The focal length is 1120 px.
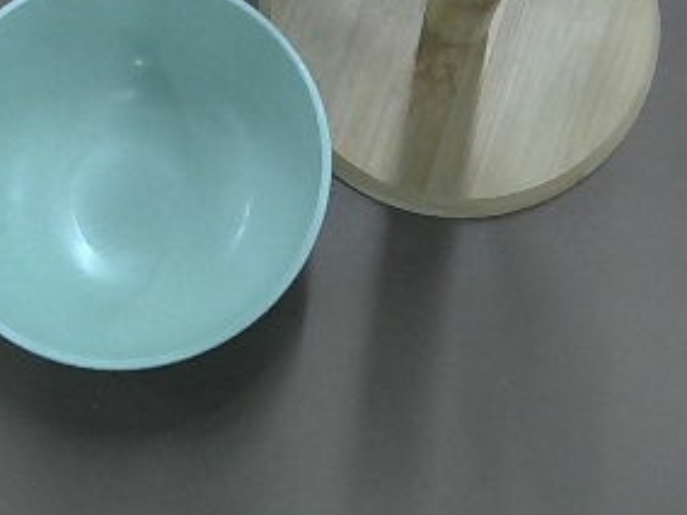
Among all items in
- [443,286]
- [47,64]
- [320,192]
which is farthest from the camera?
[443,286]

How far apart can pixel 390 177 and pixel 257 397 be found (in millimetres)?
94

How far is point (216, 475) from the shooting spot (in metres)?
0.40

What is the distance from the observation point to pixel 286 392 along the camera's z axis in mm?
407

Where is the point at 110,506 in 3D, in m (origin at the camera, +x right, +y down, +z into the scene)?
(-0.083, 0.089, 0.398)

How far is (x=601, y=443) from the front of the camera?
40.9 cm

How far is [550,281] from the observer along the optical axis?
41.7 centimetres

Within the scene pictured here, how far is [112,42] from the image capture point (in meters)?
0.39

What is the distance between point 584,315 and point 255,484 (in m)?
0.13

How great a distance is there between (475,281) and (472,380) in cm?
3.6

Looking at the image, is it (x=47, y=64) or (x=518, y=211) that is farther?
(x=518, y=211)

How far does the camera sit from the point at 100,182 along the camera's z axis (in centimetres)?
40.6

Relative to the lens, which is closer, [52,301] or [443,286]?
[52,301]

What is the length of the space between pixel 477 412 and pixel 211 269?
109 mm

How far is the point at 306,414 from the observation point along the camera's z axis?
0.41 metres

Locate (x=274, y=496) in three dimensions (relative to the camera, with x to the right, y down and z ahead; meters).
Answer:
(-0.025, 0.085, 0.401)

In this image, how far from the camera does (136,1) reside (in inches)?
14.95

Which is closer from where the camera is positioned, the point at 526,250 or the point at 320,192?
the point at 320,192

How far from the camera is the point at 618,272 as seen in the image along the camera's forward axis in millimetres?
418

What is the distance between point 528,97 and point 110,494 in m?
0.21

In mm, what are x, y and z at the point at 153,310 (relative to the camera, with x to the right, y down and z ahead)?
(-67, 19, 390)

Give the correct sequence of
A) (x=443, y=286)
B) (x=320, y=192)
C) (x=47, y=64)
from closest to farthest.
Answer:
(x=320, y=192) → (x=47, y=64) → (x=443, y=286)

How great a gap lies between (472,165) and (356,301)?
66 mm
